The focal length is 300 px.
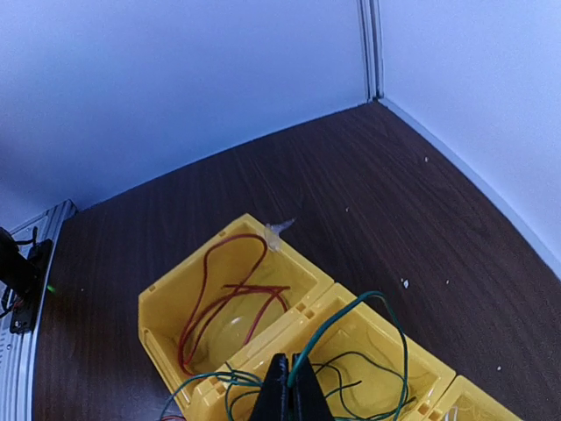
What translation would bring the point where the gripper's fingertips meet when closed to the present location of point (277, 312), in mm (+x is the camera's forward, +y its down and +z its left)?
(209, 55, 9)

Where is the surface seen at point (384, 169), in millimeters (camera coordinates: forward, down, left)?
(418, -57, -146)

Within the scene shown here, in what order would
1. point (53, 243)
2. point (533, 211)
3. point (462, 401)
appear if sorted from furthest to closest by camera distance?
point (53, 243) > point (533, 211) > point (462, 401)

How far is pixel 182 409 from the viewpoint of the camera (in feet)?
0.71

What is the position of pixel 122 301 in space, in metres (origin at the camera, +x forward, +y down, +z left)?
(0.348, 0.125, 0.220)

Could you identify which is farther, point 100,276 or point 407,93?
point 407,93

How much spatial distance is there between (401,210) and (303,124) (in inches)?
10.27

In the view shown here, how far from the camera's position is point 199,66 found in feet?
1.54

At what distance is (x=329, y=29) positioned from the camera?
0.49 meters

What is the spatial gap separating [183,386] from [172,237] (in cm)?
23.5

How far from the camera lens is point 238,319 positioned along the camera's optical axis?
1.000ft

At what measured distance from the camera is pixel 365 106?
21.52 inches

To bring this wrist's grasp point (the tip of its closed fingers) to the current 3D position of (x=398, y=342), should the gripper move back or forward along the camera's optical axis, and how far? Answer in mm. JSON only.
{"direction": "forward", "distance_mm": 95}

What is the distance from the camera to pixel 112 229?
450 millimetres

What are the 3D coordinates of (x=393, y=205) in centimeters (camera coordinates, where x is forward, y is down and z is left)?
(37.1, -0.4, -14.1)

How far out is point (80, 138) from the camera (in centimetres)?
47.4

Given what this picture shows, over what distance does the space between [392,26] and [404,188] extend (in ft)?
1.01

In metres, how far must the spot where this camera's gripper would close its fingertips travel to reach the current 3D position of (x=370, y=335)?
0.15

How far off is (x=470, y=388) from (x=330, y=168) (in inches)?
13.73

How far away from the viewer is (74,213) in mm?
558

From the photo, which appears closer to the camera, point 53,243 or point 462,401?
point 462,401

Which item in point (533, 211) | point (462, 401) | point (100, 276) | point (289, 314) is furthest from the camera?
point (100, 276)

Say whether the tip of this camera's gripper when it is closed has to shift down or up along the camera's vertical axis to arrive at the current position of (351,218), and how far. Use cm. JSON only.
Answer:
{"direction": "up", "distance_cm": 4.2}

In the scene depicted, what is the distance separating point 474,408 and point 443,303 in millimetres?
138

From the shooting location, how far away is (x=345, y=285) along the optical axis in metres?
0.31

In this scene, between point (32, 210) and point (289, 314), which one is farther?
point (32, 210)

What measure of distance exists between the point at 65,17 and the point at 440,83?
2.042 ft
